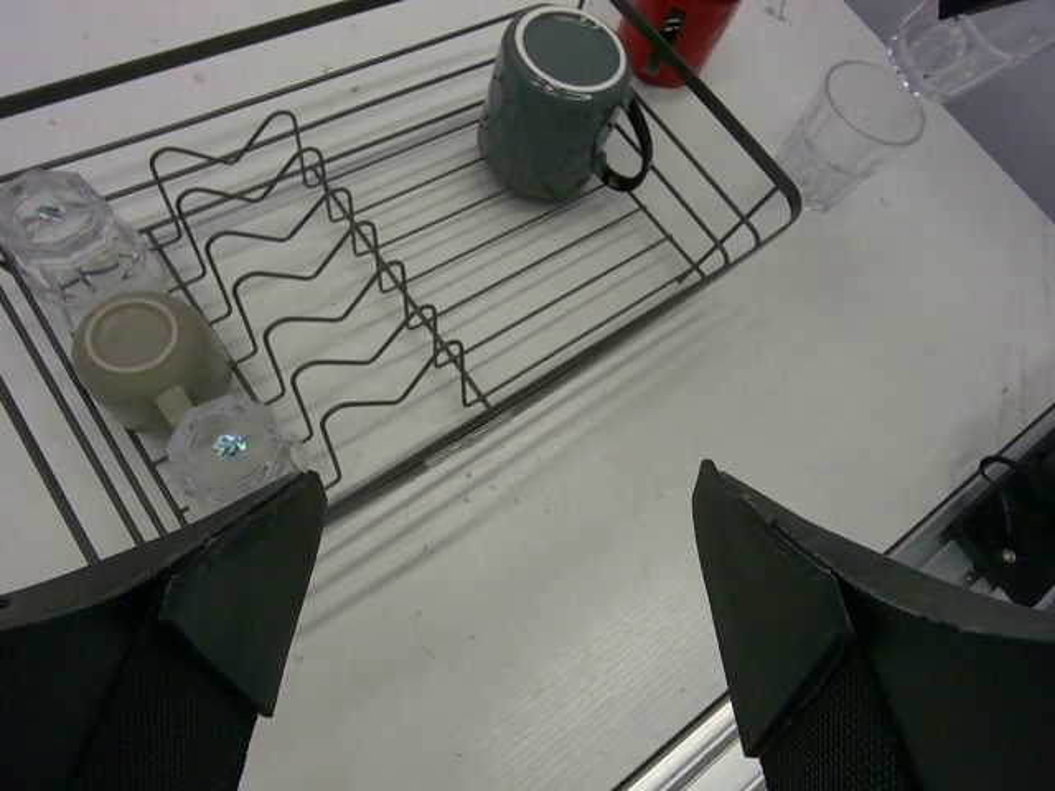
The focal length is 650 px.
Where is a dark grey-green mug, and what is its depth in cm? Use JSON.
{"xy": [557, 91], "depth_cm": 37.7}
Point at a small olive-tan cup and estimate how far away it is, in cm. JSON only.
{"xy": [152, 361], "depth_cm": 30.5}
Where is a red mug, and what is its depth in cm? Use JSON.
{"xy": [689, 25], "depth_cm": 49.9}
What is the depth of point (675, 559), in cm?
39.9
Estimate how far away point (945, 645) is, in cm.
5.6
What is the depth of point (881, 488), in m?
0.452
